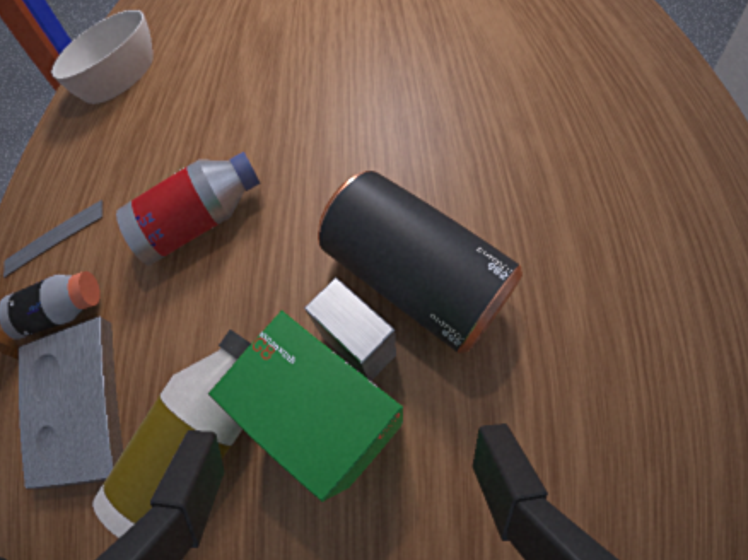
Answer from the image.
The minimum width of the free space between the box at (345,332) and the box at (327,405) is 8 mm.
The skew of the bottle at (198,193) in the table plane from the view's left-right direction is 31 deg.
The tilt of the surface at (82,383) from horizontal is 0 deg.
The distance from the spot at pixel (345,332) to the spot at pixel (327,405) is 57 mm.
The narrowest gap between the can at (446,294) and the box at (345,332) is 16 mm.
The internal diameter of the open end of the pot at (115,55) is 139 mm.
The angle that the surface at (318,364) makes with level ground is 0 deg.
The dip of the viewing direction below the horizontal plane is 65 deg.
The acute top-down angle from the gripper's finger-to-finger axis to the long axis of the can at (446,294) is 43 deg.
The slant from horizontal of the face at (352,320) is 0 deg.
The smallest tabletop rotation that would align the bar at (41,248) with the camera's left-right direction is 24 deg.
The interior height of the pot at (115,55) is 56 mm.
